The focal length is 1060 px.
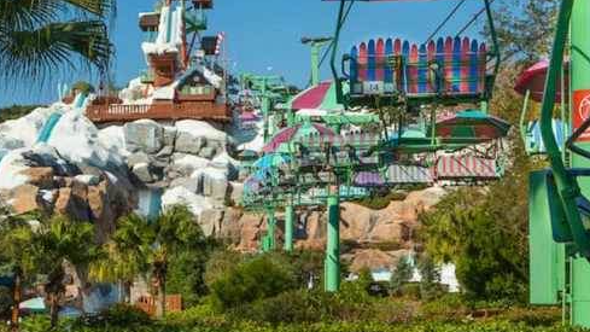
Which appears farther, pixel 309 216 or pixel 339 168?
pixel 309 216

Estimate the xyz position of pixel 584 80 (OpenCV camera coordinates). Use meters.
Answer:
(3.20, -0.94, 11.60)

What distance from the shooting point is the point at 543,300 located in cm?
643

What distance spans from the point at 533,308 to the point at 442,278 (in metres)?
29.1

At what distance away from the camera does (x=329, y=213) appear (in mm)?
34462

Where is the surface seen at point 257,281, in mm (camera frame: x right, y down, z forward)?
(-1093, 3401, 31477)

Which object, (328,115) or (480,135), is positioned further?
(328,115)

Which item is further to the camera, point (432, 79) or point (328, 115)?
point (328, 115)

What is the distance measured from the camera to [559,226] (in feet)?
16.2

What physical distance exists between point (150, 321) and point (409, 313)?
629cm

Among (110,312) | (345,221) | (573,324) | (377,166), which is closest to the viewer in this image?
(573,324)

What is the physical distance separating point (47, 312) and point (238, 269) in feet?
27.6

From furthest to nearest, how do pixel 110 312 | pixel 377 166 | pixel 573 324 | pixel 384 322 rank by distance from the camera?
pixel 377 166 > pixel 110 312 > pixel 384 322 > pixel 573 324

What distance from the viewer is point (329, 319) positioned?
18.2 m

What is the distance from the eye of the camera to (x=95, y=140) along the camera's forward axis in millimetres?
80124

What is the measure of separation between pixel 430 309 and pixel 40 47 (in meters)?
16.0

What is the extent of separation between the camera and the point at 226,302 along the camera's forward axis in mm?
31758

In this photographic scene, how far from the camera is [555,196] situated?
494 centimetres

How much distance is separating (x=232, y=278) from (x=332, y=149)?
10.3m

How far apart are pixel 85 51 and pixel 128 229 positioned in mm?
21459

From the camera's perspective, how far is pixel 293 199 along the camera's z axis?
39.6m

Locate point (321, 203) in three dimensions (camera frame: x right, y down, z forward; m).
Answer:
(1.12, 1.57, 44.89)

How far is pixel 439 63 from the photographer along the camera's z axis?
551 inches
